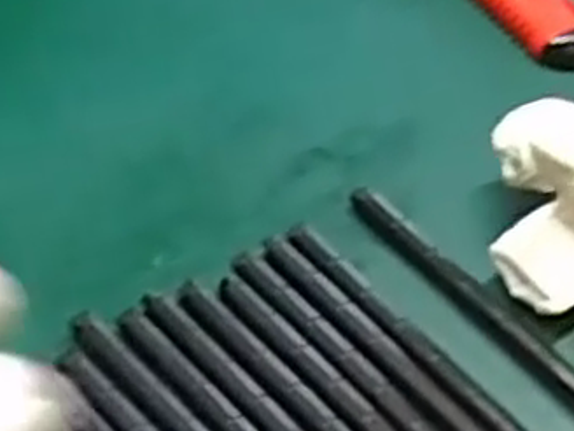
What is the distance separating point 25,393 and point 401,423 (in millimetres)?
146

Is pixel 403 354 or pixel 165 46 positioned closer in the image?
pixel 403 354

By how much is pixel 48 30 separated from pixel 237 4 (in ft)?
0.215

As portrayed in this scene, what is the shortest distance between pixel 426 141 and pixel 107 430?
0.136 m

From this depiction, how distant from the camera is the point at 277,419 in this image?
0.320 metres

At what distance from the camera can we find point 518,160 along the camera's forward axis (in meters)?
0.348

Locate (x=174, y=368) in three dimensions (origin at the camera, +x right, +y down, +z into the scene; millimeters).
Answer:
(-29, 40, 330)

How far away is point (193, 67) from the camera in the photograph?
419 millimetres

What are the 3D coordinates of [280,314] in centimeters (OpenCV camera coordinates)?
(-0.2, 2.7, 34.2)

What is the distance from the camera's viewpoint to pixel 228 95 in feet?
1.337

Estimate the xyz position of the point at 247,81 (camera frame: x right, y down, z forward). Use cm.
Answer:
(-1.3, -4.4, 41.2)

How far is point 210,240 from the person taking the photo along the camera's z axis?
0.362 m

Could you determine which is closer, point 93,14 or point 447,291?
point 447,291

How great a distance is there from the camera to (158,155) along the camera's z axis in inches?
15.40

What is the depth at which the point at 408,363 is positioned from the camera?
33.0 cm

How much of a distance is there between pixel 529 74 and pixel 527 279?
9.9 cm

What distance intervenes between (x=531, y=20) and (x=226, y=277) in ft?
0.481

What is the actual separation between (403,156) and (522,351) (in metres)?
0.079

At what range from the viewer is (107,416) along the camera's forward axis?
32.0 centimetres

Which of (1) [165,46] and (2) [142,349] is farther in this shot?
(1) [165,46]

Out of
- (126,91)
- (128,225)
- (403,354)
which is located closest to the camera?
(403,354)

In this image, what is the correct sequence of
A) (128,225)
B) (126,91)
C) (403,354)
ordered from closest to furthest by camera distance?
(403,354)
(128,225)
(126,91)

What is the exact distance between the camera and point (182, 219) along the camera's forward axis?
370mm
